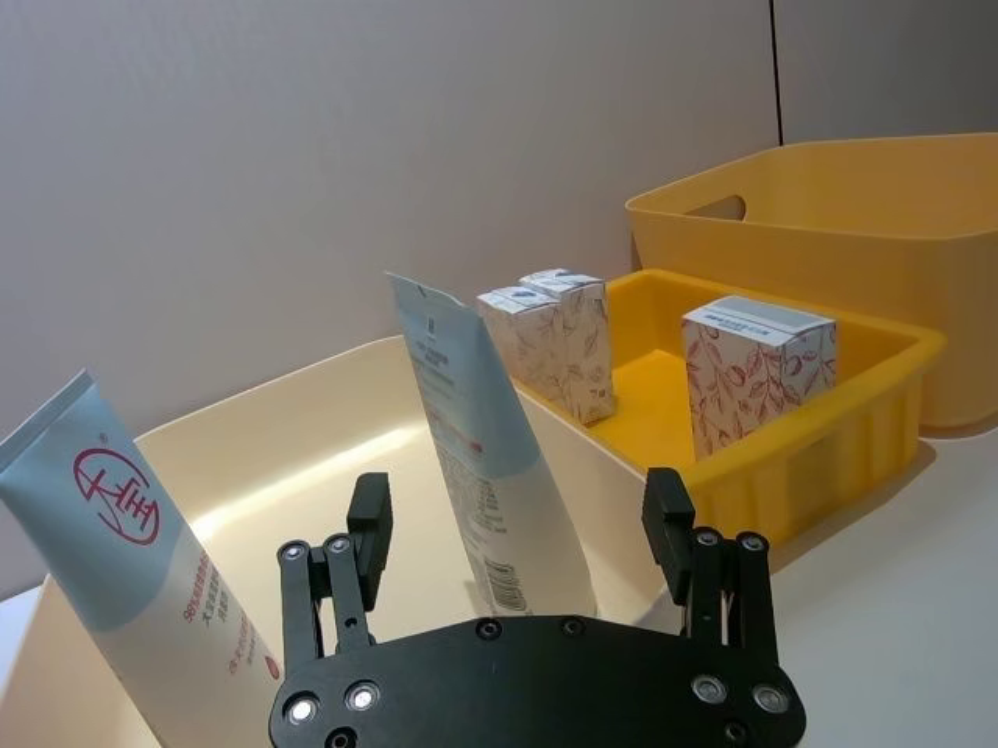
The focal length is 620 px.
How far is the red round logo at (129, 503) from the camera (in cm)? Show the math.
True size ≈ 3.7 cm
Edge pixels: (80, 454), (157, 531)
Apparent size = sqrt((157 - 80)^2 + (531 - 454)^2) = 109 px
Depth = focal length * true size / apparent size = 620 * 3.7 / 109 = 21.0 cm
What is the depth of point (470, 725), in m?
0.105
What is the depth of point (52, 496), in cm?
17.5
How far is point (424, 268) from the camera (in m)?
0.478
